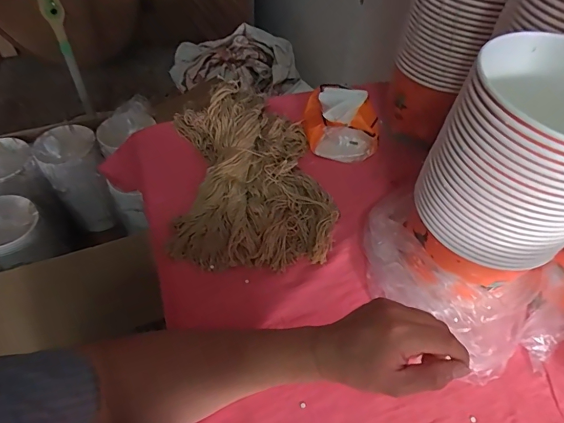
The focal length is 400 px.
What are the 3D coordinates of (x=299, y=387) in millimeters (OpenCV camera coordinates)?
(21, 201, 456)

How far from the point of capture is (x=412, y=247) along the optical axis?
0.476 metres

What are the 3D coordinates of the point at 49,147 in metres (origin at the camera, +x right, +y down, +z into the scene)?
(-0.651, -0.180, 1.123)

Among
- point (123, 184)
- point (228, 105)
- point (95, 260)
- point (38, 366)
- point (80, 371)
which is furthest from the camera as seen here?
point (95, 260)

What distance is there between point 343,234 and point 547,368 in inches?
11.78

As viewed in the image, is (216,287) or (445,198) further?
(216,287)

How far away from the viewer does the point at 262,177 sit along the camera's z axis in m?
0.599

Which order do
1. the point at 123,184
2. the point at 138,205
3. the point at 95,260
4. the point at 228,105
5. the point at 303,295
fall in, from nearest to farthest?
the point at 303,295 < the point at 228,105 < the point at 123,184 < the point at 95,260 < the point at 138,205

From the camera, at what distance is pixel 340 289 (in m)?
0.536

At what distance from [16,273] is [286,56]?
37.21 inches

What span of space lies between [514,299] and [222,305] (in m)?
0.349

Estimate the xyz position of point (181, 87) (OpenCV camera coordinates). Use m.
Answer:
(-0.331, -0.407, 1.315)

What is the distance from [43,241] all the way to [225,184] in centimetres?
70.1

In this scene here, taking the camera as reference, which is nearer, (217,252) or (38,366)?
(38,366)

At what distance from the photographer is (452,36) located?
554mm

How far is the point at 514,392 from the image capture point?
463 mm

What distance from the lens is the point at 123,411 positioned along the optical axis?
0.397m

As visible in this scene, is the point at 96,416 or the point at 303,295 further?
the point at 303,295

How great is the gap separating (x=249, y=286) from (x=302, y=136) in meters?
0.303

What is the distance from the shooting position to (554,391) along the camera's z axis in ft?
1.532

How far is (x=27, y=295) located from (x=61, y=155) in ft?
1.365

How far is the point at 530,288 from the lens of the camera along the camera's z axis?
17.72 inches

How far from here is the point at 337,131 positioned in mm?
673
